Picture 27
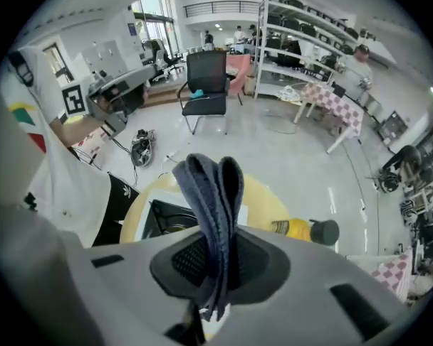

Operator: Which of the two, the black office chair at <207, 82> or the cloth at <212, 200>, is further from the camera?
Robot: The black office chair.
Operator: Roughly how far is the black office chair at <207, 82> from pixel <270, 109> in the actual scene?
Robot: Approx. 124 centimetres.
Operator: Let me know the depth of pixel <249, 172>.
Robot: Approx. 116 centimetres.
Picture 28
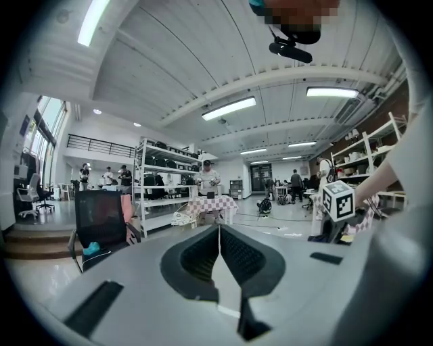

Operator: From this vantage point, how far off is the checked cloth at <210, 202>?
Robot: Approx. 183 centimetres.
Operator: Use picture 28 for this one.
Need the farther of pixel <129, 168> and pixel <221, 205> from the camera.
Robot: Pixel <129, 168>.
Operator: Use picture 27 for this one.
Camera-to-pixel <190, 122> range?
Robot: Approx. 162 centimetres.
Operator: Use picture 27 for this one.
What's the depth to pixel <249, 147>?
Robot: Approx. 130 centimetres.
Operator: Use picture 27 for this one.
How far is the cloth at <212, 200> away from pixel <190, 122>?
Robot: Approx. 180 centimetres.
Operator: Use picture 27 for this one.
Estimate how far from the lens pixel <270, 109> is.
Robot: Approx. 165 centimetres.
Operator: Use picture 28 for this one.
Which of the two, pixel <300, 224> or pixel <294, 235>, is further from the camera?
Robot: Pixel <300, 224>.
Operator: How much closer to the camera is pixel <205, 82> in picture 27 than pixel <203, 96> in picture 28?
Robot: 69 centimetres.
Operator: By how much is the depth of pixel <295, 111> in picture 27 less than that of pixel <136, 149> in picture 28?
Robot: 47 centimetres.
